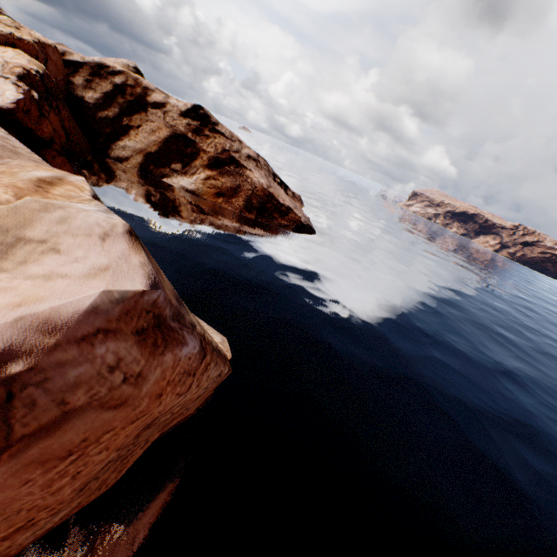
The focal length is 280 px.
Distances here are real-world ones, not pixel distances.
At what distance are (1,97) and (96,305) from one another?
28.0 meters

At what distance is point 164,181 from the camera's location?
1388 inches

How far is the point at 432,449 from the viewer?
45.9 ft

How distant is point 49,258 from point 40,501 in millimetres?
3670

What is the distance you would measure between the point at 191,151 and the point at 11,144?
96.8 ft

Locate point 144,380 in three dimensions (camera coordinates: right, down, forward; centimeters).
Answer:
(-215, 164, 448)

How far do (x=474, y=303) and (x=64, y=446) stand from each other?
48567 millimetres

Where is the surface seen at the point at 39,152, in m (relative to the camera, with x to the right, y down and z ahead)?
(-20.36, -10.72, 23.73)

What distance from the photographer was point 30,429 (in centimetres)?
352

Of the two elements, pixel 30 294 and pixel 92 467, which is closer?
pixel 30 294

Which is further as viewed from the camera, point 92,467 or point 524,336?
point 524,336

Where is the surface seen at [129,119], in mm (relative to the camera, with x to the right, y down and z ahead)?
(-18590, -19783, 34688)

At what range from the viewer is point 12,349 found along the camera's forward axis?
329 cm

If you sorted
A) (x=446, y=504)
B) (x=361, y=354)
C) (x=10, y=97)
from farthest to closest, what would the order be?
(x=10, y=97), (x=361, y=354), (x=446, y=504)

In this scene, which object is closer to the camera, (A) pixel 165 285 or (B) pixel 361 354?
(A) pixel 165 285

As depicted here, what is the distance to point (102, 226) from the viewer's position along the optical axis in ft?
15.7

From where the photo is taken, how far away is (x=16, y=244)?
4.06 meters

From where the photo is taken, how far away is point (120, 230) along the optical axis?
4.93m

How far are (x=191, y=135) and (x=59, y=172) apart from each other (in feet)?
104

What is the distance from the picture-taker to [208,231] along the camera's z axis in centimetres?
2694

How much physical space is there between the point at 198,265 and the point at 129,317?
669 inches

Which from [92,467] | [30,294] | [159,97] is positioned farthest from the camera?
[159,97]

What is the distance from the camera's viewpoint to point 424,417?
15.8m
